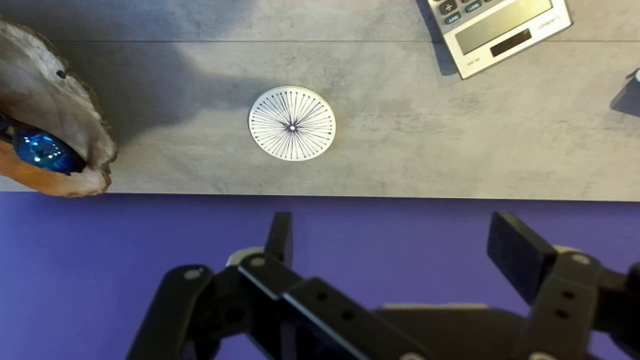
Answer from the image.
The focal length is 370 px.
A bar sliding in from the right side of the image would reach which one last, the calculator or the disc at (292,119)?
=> The disc.
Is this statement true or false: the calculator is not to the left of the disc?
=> True.
